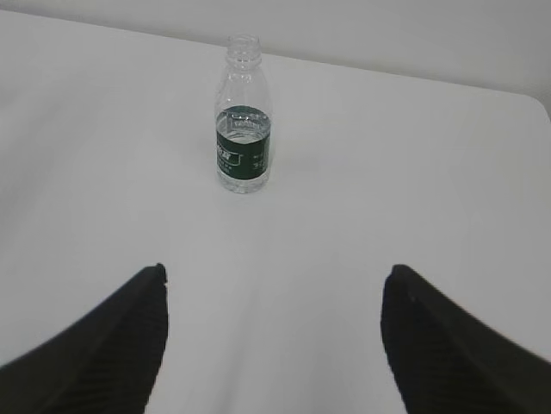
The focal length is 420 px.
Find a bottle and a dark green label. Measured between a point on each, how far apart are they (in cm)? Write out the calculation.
Bottle: pixel (244, 103), depth ≈ 40.7 cm
Dark green label: pixel (244, 161), depth ≈ 44.0 cm
Gap in the image plane ≈ 5.3 cm
Depth gap = 44.0 − 40.7 = 3.3 cm
Total distance = √(gap in the image plane² + depth gap²) = √(5.3² + 3.3²) = 6.2 cm
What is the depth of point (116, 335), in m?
0.083
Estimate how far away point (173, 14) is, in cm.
70.7
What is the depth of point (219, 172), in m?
0.475
